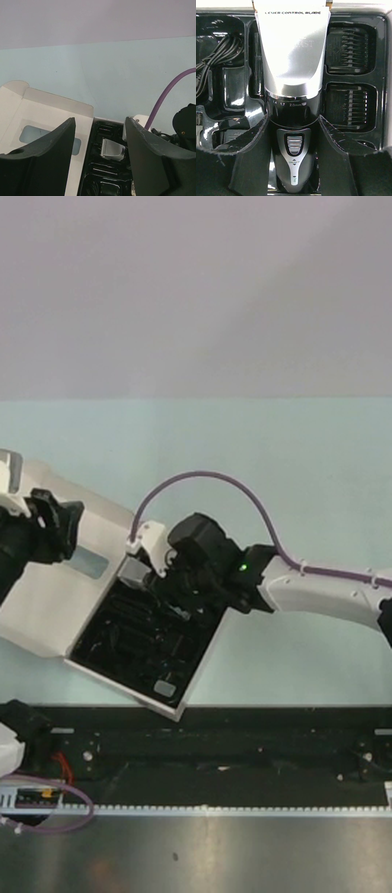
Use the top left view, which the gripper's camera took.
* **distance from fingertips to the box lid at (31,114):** 13.0 in
